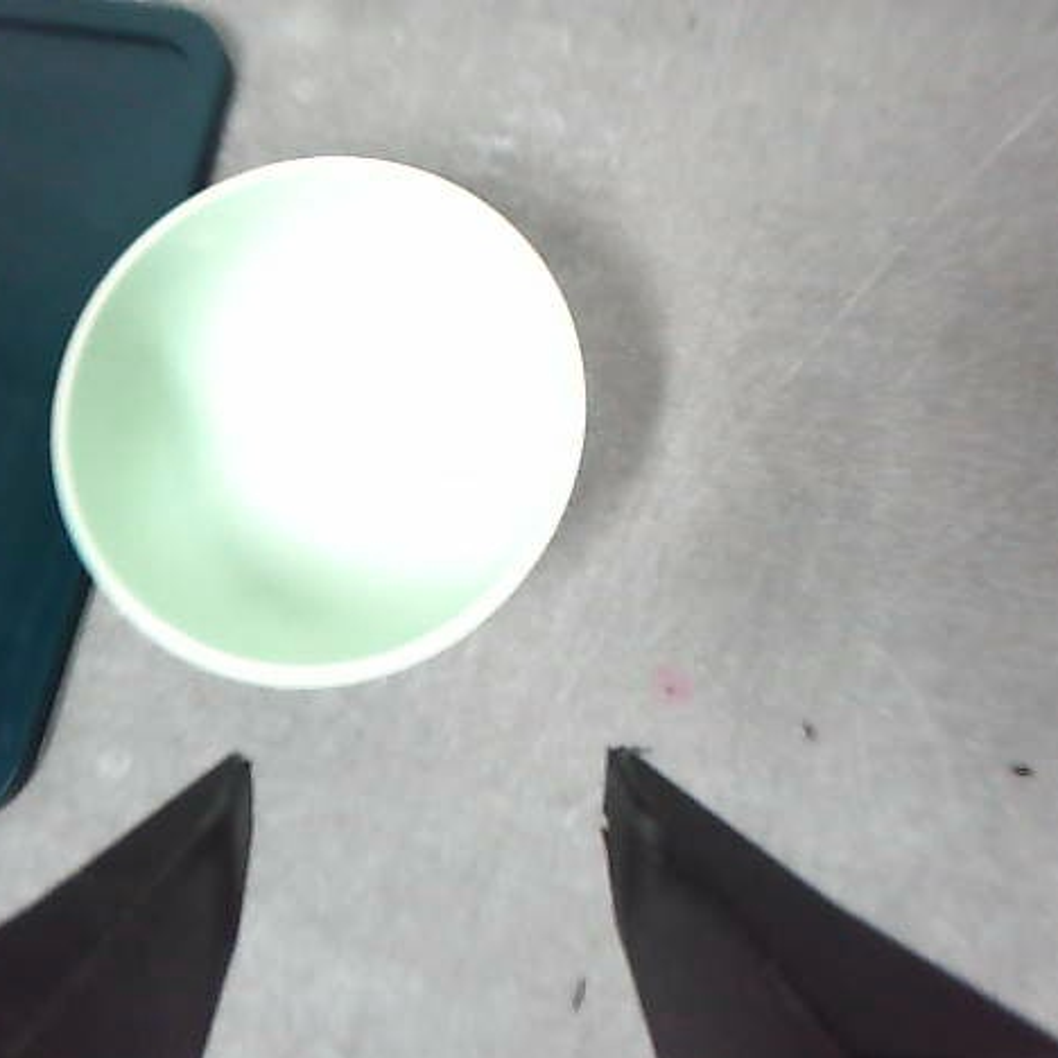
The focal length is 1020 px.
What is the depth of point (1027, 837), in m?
0.265
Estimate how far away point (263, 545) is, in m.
0.314
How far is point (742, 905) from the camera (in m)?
0.087
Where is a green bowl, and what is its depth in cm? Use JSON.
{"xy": [322, 396], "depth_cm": 31.8}
